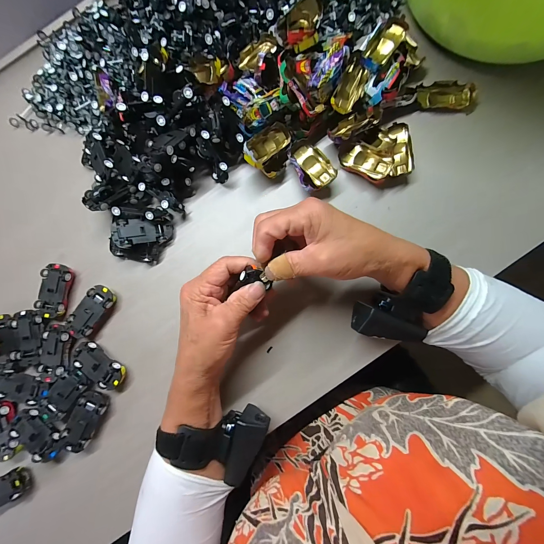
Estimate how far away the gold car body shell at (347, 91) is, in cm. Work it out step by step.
Opposite edges: (360, 63), (337, 112)
Actual size: about 6.5 cm
Size in the image = sqrt((360 - 337)^2 + (112 - 63)^2) = 54 px
Focal length: about 260 px
Distance = focal length * actual size / size in the image = 260 * 6.5 / 54 = 31.3 cm
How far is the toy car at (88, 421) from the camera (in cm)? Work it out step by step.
Opposite edges: (101, 392), (68, 452)
Actual size: about 7.8 cm
Size in the image = sqrt((101 - 68)^2 + (452 - 392)^2) = 68 px
Distance = focal length * actual size / size in the image = 260 * 7.8 / 68 = 29.8 cm
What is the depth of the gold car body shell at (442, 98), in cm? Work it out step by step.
Opposite edges: (415, 94), (477, 96)
Actual size: about 7.7 cm
Size in the image = sqrt((477 - 415)^2 + (96 - 94)^2) = 62 px
Distance = focal length * actual size / size in the image = 260 * 7.7 / 62 = 32.3 cm
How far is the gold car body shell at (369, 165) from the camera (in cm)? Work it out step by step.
Opposite edges: (343, 152), (390, 174)
Actual size: about 6.2 cm
Size in the image = sqrt((390 - 343)^2 + (174 - 152)^2) = 52 px
Distance = focal length * actual size / size in the image = 260 * 6.2 / 52 = 31.0 cm
